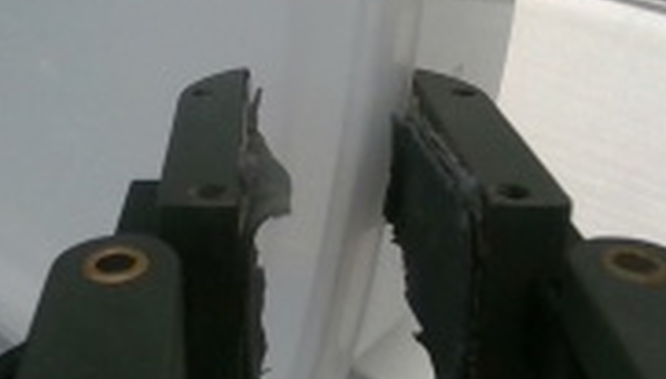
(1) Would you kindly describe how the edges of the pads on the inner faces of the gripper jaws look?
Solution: Ragged and uneven
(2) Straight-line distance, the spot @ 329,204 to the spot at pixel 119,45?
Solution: 60 millimeters
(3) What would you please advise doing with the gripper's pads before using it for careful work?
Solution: Trim or replace them
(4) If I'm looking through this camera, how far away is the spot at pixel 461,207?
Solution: 80 millimeters
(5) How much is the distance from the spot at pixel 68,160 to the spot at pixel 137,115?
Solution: 26 millimeters
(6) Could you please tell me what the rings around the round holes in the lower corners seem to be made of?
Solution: They seem to be made of a brass-coloured metal.
